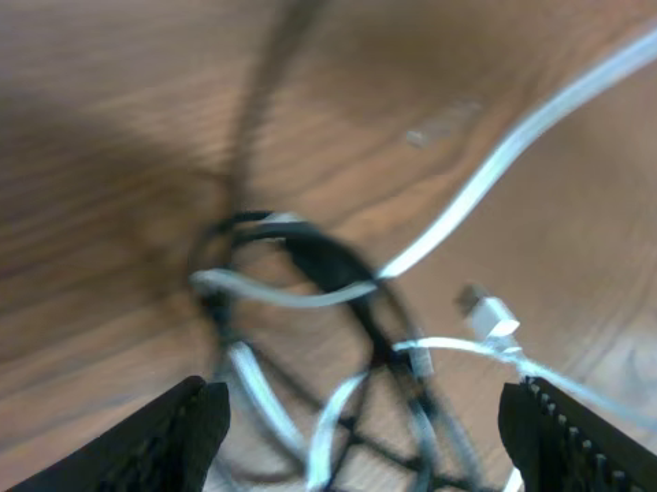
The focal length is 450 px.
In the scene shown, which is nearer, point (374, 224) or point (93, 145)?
point (93, 145)

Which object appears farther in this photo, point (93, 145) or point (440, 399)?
point (440, 399)

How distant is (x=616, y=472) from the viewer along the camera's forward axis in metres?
0.06

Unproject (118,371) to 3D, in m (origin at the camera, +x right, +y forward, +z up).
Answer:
(-0.088, 0.193, -0.053)

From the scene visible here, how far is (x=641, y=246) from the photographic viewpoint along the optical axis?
37.2 centimetres

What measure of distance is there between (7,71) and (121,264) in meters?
0.10

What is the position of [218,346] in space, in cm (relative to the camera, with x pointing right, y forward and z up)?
(-5.1, 21.2, -4.7)

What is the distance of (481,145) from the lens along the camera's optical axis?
1.057 ft

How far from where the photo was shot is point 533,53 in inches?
15.09

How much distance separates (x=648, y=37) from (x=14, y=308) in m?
0.65

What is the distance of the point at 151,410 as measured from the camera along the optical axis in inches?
3.09

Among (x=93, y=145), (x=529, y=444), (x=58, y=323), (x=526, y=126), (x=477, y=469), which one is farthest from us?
(x=526, y=126)

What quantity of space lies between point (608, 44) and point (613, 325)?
0.31 m

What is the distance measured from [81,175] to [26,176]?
20mm

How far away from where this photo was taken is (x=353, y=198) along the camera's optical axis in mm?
264

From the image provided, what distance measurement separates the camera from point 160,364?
200 millimetres

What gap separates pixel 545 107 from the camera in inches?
14.53

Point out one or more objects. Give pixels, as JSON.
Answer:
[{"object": "white cable", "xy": [526, 137]}, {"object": "white plug", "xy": [486, 313]}]
